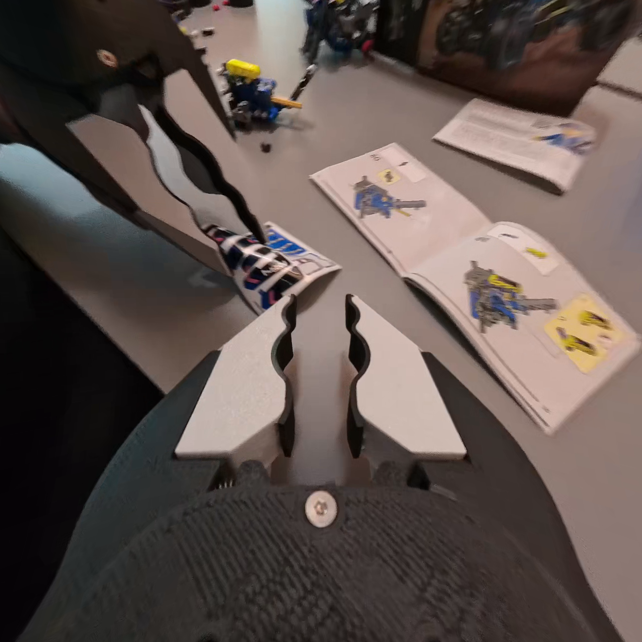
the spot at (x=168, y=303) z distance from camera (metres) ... 0.20
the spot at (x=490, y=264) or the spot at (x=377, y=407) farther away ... spot at (x=490, y=264)
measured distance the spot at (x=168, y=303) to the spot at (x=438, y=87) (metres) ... 0.40
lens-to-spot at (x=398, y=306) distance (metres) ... 0.20
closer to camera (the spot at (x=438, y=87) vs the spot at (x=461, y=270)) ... spot at (x=461, y=270)
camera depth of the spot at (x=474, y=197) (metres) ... 0.25
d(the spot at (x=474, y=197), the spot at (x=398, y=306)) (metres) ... 0.14
